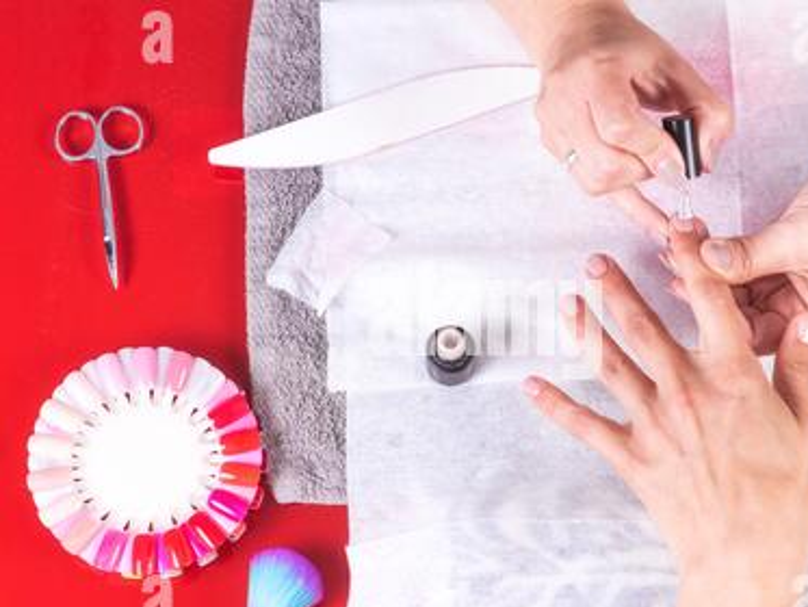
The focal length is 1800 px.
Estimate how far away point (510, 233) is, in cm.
93.8
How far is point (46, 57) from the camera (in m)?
0.961
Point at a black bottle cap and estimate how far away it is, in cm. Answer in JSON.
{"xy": [685, 141], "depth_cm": 86.9}
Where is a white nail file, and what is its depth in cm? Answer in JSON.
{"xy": [384, 120], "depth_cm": 94.2}
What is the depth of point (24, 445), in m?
0.926
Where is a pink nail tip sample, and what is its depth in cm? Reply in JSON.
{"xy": [113, 441], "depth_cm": 89.6}
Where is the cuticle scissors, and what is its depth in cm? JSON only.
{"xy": [102, 172], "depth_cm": 93.9}
